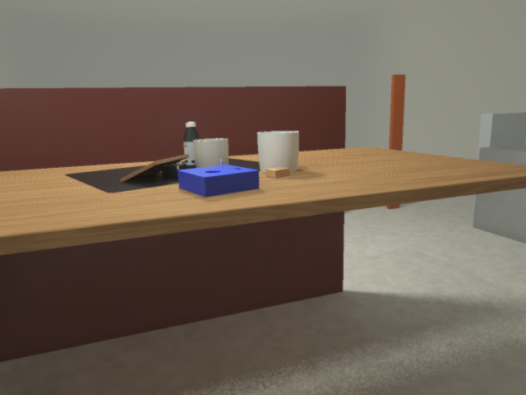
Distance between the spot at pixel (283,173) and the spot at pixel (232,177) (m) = 0.228
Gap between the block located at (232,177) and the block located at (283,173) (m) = 0.107
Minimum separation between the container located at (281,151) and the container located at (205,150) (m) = 0.090
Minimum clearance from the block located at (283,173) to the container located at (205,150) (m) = 0.162
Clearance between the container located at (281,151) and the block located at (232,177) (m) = 0.152
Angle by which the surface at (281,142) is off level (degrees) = 89
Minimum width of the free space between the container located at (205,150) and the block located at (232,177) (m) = 0.149
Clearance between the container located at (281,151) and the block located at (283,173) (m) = 0.023
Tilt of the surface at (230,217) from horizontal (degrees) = 90
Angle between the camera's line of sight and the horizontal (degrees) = 12
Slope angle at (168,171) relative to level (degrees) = 90
